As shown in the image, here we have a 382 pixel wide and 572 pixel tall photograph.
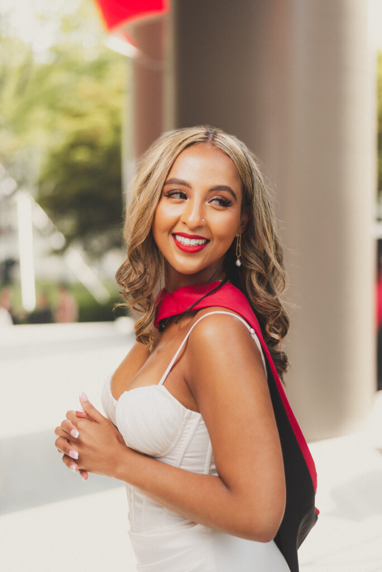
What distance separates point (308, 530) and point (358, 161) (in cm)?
463

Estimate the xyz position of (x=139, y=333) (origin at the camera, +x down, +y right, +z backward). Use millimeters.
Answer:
(169, -183, -2207)

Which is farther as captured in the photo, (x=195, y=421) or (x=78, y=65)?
(x=78, y=65)

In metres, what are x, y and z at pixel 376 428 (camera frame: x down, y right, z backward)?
(1.49, 1.94, -6.44)

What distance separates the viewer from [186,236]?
194 cm

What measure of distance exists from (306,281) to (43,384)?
566cm

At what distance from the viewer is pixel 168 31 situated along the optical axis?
6.15 metres

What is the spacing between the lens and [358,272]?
610cm

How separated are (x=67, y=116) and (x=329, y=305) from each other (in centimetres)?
1841

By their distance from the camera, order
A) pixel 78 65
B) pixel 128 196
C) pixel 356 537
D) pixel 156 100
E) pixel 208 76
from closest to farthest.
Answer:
pixel 128 196, pixel 356 537, pixel 208 76, pixel 156 100, pixel 78 65

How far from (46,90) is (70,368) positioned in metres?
12.9

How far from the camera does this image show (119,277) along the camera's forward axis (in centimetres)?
232

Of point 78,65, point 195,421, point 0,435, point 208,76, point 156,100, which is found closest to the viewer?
point 195,421

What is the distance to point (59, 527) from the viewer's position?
15.7ft

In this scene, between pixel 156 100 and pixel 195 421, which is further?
pixel 156 100

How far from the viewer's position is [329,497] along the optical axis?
194 inches

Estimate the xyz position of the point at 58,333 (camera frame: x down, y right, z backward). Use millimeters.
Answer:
(1341, -3726, -17344)

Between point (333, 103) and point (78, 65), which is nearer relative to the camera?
point (333, 103)

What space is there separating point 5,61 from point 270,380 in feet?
65.1

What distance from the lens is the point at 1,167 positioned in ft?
73.3

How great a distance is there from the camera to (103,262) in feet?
81.1

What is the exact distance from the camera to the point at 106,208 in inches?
924

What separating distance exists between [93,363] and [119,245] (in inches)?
495
